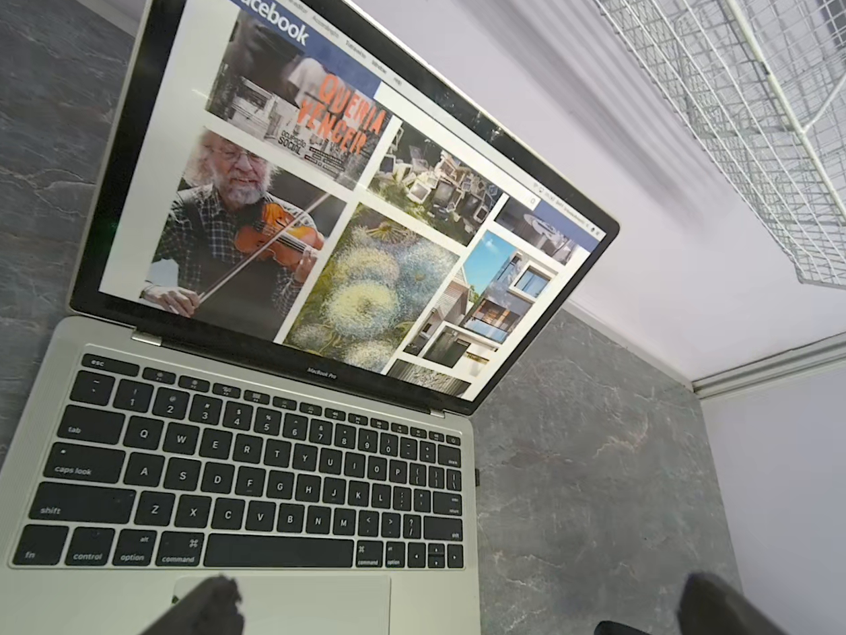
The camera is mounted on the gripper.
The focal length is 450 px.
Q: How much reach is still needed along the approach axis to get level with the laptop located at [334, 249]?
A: Estimated 21.4 cm.
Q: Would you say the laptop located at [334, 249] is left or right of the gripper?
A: Left!
